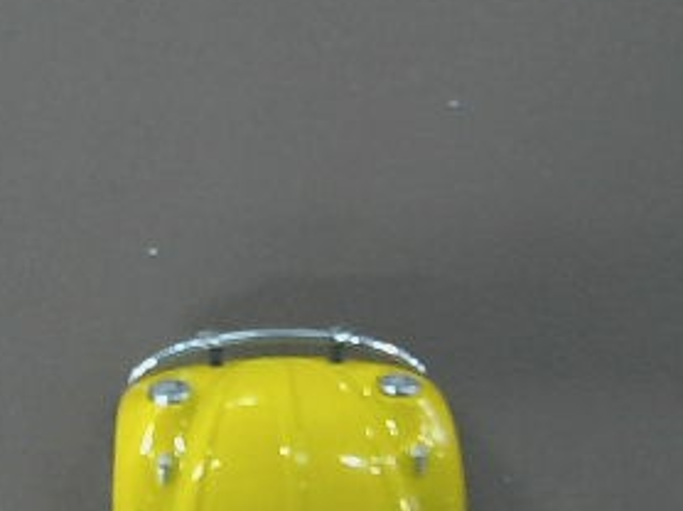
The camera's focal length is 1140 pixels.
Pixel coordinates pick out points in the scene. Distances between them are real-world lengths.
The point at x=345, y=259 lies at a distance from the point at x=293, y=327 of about 1.4 centimeters.
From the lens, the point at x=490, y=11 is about 19.0 centimeters away.
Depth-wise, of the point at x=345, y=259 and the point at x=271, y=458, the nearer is the point at x=271, y=458.
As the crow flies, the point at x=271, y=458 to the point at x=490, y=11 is 8.7 centimeters.
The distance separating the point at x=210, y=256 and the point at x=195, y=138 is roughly 1.9 centimeters.
